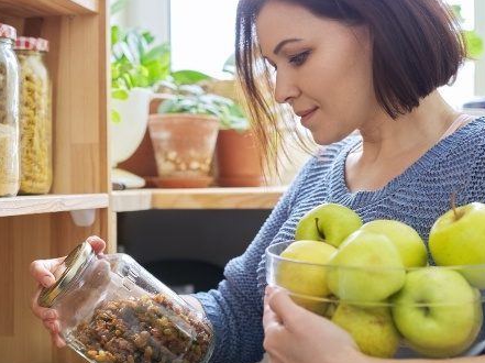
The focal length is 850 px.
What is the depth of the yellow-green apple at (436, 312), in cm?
72.2
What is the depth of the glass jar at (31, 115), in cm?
111.9
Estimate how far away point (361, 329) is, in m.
0.752
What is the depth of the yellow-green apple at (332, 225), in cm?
88.7
